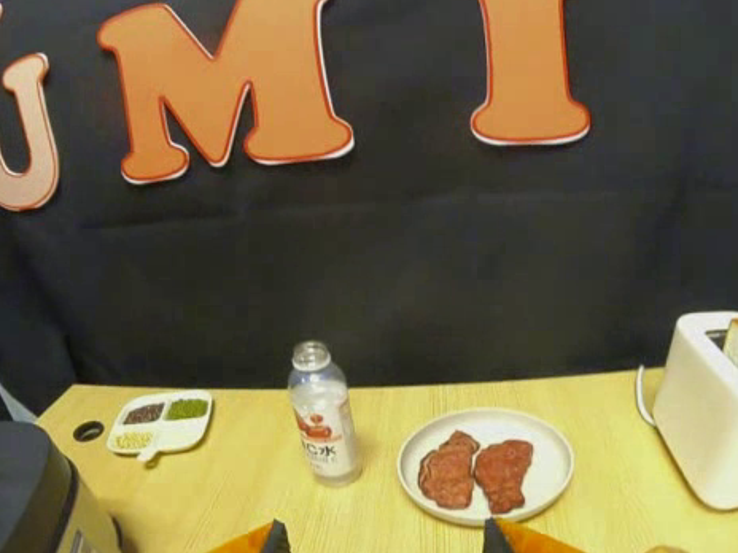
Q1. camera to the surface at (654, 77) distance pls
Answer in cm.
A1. 55.4 centimeters

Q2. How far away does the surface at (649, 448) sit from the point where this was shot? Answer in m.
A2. 0.511 meters

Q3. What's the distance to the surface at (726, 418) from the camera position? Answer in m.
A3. 0.373 meters

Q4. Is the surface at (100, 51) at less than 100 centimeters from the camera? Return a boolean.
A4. true

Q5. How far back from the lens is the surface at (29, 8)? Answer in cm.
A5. 54.7 centimeters

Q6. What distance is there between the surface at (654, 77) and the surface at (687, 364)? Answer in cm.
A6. 42.2 centimeters

